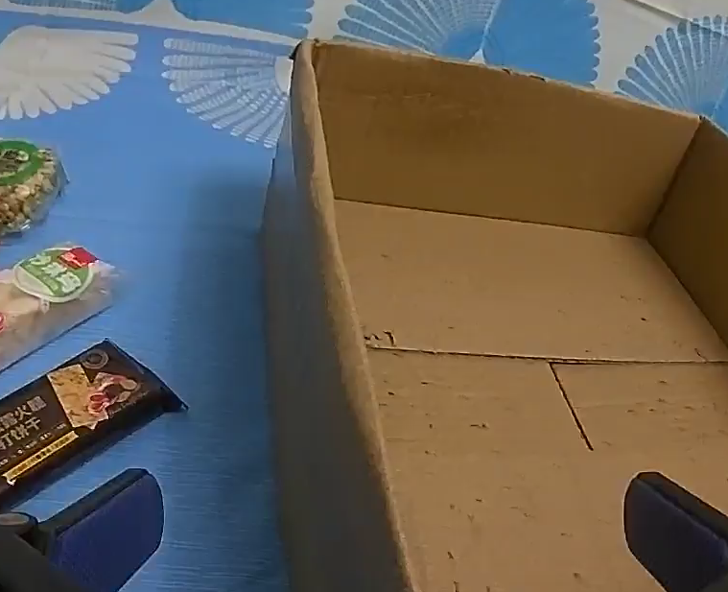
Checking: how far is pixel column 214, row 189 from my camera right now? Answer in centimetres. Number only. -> 48.9
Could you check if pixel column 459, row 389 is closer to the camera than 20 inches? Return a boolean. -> true
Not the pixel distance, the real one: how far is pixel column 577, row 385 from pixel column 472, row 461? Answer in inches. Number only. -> 3.4
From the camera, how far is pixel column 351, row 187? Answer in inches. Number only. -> 17.7
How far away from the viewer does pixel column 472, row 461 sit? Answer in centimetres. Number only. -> 31.2
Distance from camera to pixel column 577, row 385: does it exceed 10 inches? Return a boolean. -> true
